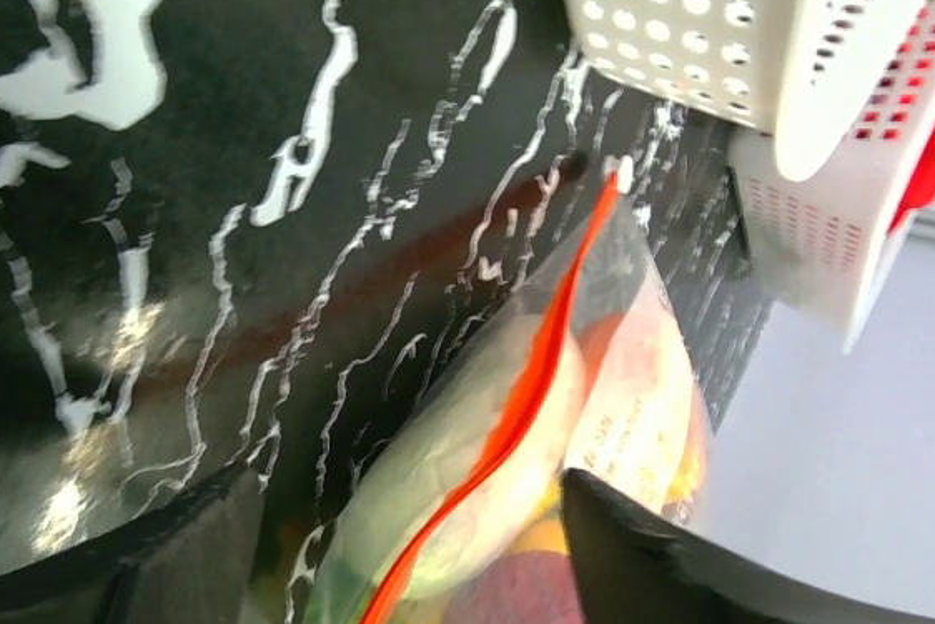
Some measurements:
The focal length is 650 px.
Q: Distance from the jaw tips to the white basket near x=781, y=62 along the approach axis in cm?
A: 9.2
Q: How far would the fingers have to move in a straight line to touch the bag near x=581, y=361 in cm?
A: 10.6
Q: What lateral correction lines the TCP up with the white basket near x=781, y=62 in cm?
A: right 9.5
